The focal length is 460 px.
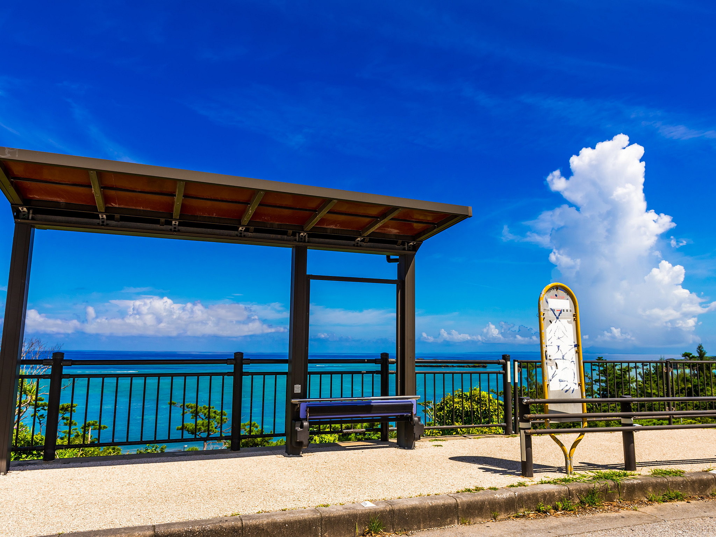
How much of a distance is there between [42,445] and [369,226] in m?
5.07

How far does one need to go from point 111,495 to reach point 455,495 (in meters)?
3.18

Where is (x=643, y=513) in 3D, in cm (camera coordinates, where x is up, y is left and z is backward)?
(-233, -272, -442)

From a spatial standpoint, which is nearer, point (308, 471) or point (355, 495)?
point (355, 495)

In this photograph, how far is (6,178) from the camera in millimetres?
4738

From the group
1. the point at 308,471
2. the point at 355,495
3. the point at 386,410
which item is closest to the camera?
the point at 355,495

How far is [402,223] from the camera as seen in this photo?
6496 mm

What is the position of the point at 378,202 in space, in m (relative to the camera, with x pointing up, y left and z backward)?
(0.79, -0.24, -5.57)

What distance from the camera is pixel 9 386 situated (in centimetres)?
509

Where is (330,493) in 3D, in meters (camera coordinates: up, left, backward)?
(-2.11, 0.25, -4.37)

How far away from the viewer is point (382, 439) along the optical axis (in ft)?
23.5

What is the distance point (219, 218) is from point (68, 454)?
14.5 feet

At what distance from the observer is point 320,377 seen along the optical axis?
693 cm

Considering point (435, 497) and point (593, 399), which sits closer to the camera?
point (435, 497)

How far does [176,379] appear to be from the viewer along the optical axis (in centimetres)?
6800

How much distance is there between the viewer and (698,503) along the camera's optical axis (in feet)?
15.8

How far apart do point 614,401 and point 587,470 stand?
0.88 meters

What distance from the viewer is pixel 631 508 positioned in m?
4.57

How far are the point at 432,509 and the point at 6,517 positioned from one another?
138 inches

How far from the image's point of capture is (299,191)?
5.28 meters

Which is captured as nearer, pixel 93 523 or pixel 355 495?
pixel 93 523

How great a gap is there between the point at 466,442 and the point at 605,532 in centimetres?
337

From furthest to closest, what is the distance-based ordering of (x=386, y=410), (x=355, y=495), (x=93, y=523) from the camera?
(x=386, y=410) > (x=355, y=495) > (x=93, y=523)
